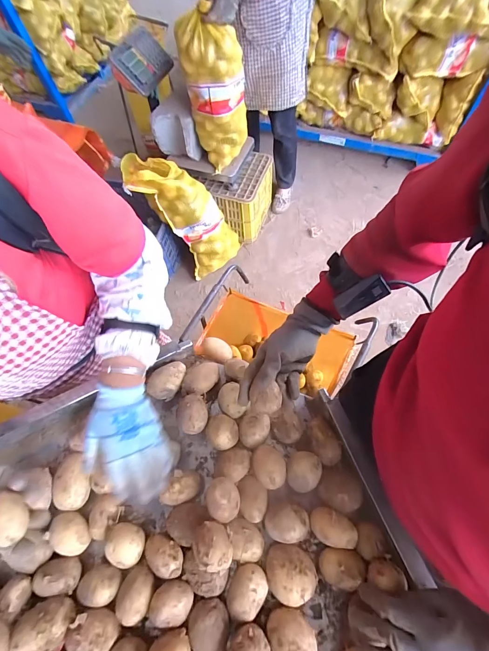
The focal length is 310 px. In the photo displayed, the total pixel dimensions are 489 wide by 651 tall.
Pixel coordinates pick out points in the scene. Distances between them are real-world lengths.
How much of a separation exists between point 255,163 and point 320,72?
2.121 feet

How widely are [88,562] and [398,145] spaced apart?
7.442 feet

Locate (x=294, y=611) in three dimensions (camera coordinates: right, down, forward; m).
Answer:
(0.064, 0.372, 0.402)

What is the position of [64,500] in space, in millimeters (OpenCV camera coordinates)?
(-273, 266, 470)

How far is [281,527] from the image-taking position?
44.3 centimetres

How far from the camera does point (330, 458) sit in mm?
499

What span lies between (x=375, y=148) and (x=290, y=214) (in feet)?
2.14

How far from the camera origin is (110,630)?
1.277ft

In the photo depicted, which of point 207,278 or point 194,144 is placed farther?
point 207,278

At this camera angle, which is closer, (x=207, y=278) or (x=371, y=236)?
(x=371, y=236)

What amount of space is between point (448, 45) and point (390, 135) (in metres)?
0.43

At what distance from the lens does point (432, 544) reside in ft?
0.99

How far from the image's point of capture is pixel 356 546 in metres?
0.43

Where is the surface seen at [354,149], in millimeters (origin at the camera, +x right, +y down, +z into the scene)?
(715, -1141, 2014)

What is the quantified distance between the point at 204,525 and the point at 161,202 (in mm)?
1226

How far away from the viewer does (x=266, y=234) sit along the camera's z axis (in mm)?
1759

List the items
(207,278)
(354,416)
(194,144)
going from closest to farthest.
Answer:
(354,416) < (194,144) < (207,278)

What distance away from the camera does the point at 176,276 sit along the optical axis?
159.7 cm

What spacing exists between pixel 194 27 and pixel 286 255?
3.232ft

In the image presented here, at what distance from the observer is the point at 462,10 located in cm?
127.0

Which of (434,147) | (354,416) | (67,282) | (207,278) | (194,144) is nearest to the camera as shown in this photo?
(67,282)

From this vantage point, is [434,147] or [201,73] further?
[434,147]

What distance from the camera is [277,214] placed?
6.018 feet
